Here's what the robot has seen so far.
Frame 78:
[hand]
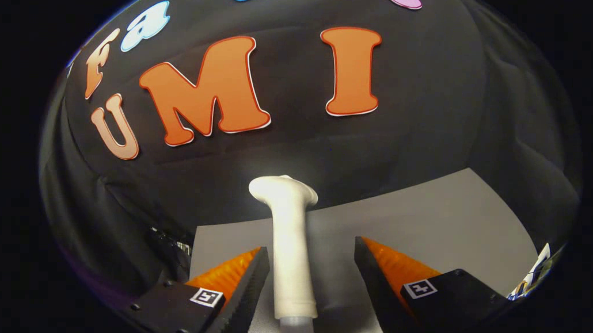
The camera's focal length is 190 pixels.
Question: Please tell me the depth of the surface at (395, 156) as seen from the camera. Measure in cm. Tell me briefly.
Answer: I'd estimate 64.1 centimetres.

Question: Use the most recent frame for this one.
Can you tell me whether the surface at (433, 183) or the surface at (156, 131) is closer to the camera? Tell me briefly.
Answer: the surface at (433, 183)

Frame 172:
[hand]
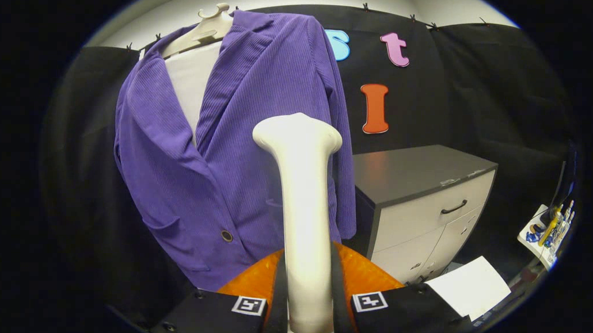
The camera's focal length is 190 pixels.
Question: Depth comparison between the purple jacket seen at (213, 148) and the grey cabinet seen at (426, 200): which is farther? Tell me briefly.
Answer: The grey cabinet sits farther back.

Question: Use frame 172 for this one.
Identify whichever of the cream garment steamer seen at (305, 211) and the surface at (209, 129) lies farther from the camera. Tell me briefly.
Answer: I think the surface at (209, 129).

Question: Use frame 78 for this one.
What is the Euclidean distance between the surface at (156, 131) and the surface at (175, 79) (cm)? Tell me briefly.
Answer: Somewhere around 22.3 centimetres.

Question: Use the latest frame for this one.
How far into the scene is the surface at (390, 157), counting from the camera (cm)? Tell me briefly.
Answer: 52.9 centimetres, roughly.

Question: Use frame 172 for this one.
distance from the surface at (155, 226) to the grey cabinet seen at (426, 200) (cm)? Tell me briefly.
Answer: Approximately 54.2 centimetres.

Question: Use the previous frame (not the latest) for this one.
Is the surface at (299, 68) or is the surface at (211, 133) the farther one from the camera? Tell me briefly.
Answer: The farther one is the surface at (211, 133).

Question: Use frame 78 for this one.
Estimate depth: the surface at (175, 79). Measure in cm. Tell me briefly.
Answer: Its depth is about 40.1 centimetres.

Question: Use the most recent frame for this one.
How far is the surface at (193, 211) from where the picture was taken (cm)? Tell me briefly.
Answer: Roughly 26.6 centimetres from the viewpoint.

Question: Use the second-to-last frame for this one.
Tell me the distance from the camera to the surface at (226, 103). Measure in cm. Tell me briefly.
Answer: I'd say 47.9 centimetres.

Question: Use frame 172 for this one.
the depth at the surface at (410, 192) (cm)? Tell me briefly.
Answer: 31.7 centimetres from the camera.

